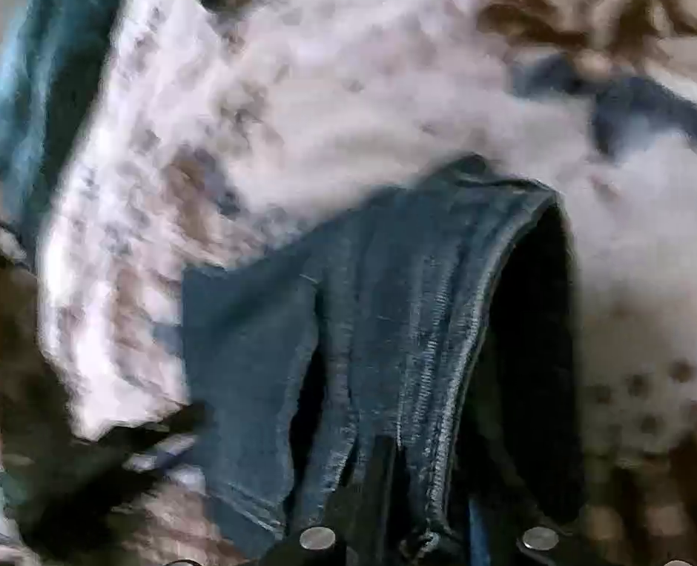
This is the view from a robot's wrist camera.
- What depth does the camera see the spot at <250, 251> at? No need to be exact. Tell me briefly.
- Somewhere near 34cm.
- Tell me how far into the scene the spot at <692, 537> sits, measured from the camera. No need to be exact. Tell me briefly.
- I'd say 13cm.
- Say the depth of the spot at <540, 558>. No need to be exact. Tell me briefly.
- About 6cm from the camera.
